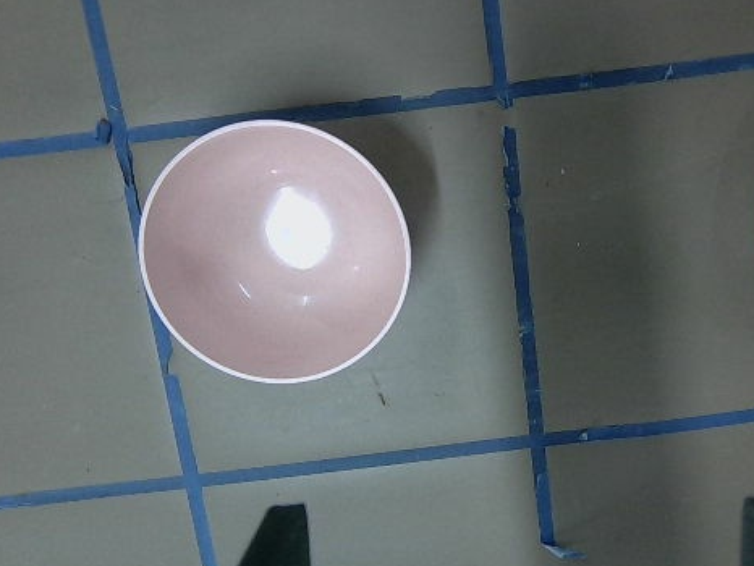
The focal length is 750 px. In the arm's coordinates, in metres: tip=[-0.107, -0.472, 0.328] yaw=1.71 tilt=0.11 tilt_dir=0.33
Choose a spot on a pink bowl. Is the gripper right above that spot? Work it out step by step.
Pink bowl: pixel (275, 244)
Going straight down, the gripper lands at: (471, 237)
Error right in the picture: about -0.124 m
Error up in the picture: about -0.003 m
Picture right, in the arm's axes = (cos(yaw), sin(yaw)) = (cos(1.71), sin(1.71)) = (-0.139, 0.990)
Picture up, in the arm's axes = (-sin(yaw), cos(yaw)) = (-0.990, -0.139)
Move = error right * picture right + error up * picture up = -0.124 * (-0.139, 0.990) + (-0.003) * (-0.990, -0.139) = (0.020, -0.122) m
Target = tip + move = (-0.107, -0.472) + (0.020, -0.122) = (-0.087, -0.594) m
Distance to move = sqrt(0.020^2 + (-0.122)^2) = 0.124 m
Lined up (within 0.02 m)? 0.124 >= 0.02, so no
